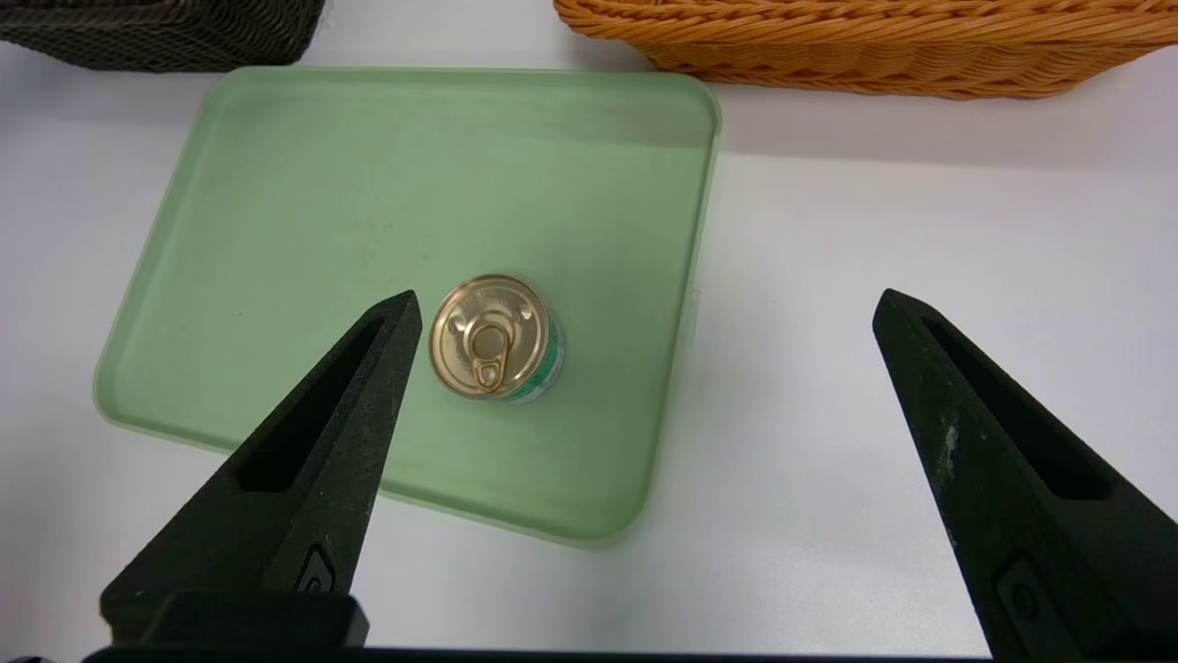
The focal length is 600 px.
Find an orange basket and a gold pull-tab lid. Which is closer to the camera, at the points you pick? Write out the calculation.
Orange basket: at (959, 49), depth ~ 26.1 cm
Gold pull-tab lid: at (489, 337), depth ~ 30.6 cm
Depths: 26.1 < 30.6
Closer: orange basket
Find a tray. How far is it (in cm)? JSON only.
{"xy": [374, 182], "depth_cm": 39.4}
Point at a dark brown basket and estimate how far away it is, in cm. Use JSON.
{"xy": [108, 30], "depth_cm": 39.2}
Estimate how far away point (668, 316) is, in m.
0.323
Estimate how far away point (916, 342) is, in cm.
10.2
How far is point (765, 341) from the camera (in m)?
0.308
